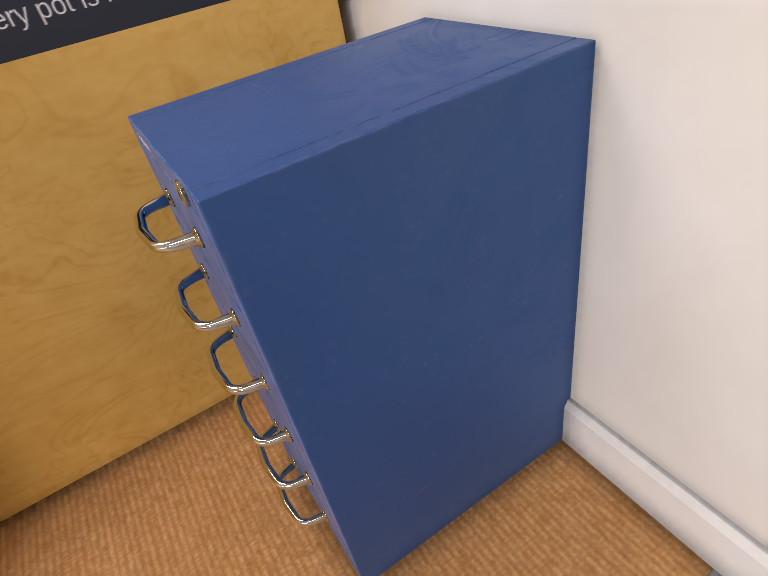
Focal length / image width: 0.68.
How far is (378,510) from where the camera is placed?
671 mm

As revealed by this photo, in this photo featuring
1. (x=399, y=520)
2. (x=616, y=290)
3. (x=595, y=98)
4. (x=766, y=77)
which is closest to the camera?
(x=766, y=77)

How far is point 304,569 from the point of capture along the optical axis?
2.548 ft

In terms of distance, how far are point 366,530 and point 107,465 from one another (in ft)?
1.936

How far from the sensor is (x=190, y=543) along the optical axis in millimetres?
840

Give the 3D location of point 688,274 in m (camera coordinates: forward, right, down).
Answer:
(0.532, 0.308, -0.014)

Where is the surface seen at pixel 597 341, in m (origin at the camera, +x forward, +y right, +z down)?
(0.702, 0.285, 0.071)

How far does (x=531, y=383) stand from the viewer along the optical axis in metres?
0.732

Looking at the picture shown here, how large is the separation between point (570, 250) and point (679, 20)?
0.886 ft

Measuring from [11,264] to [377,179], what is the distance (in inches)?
23.76

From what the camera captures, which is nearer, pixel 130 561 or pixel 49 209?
pixel 49 209

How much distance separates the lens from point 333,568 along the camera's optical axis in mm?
771

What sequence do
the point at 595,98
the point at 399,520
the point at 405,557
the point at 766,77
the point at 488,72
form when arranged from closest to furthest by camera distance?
1. the point at 766,77
2. the point at 488,72
3. the point at 595,98
4. the point at 399,520
5. the point at 405,557

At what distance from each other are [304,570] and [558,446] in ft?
1.448

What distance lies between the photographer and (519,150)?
51.3 cm

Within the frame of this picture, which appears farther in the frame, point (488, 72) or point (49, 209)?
point (49, 209)

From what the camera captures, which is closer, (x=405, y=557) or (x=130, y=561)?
(x=405, y=557)

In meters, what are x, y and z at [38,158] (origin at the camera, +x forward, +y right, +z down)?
(0.702, -0.461, -0.173)

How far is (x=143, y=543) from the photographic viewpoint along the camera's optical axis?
0.854 meters

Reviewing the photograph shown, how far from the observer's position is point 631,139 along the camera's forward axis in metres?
0.518

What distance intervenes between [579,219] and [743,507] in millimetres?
385

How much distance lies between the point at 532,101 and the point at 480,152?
7.0 centimetres

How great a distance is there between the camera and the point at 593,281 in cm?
65.6
